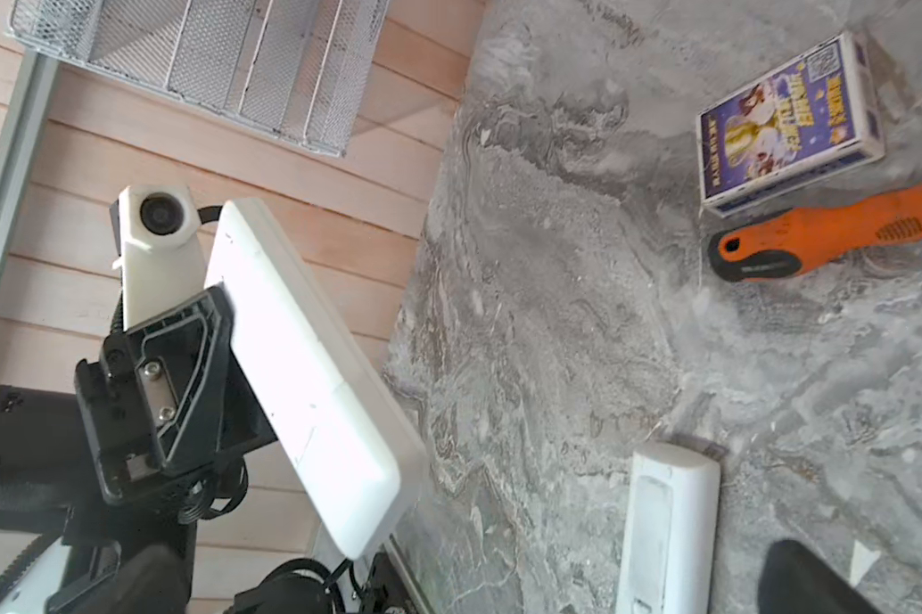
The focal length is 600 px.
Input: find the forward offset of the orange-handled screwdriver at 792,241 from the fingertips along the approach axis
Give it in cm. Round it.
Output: 18
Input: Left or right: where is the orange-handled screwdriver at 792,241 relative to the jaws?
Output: right
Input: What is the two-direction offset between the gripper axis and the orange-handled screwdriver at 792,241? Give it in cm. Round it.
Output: right by 15 and down by 4
